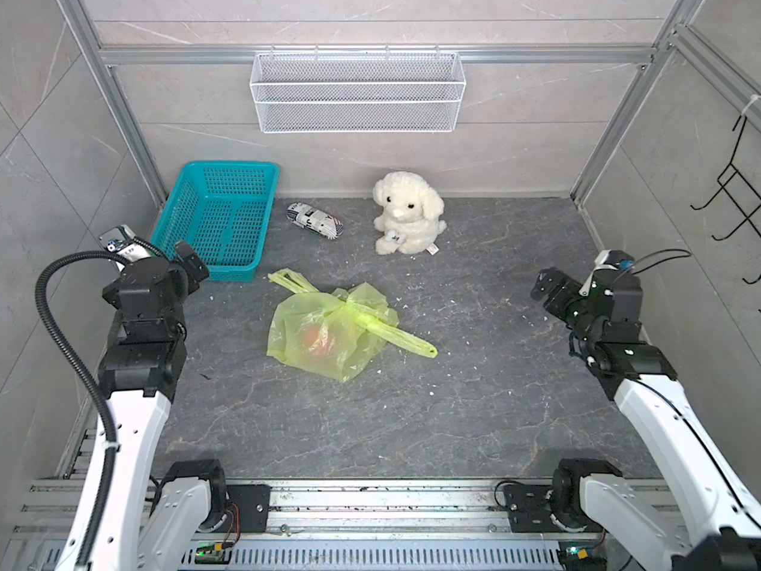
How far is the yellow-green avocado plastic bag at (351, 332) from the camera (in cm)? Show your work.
Actual size ≈ 32.4 cm
Endpoints: (271, 317), (431, 346)
Size in the image = √((431 − 271)² + (346 − 317)²) = 163 px
Focal length ≈ 440 px
Distance = focal length × actual size ÷ size in the image = 440 × 32.4 ÷ 163 = 87.5 cm
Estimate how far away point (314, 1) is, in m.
0.860
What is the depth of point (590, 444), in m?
0.826
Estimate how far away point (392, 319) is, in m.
0.887
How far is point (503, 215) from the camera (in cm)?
119.3
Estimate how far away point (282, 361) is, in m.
0.809
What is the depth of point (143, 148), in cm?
111.8
